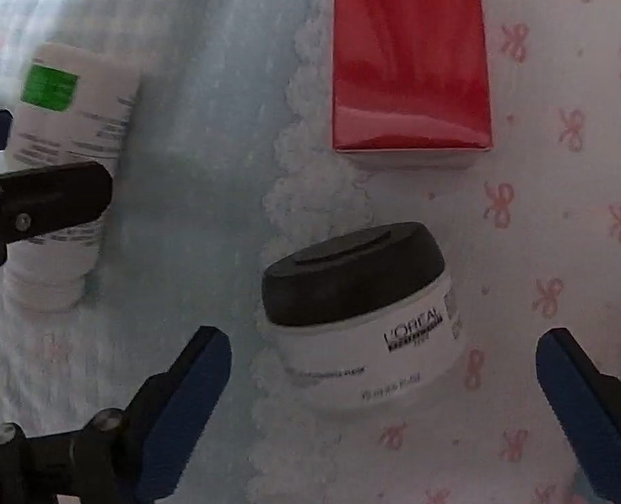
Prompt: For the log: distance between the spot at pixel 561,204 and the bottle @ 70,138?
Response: 17.5 cm

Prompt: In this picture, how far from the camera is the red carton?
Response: 9.5 cm

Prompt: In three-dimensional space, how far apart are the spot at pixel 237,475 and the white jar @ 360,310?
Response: 11.7 cm

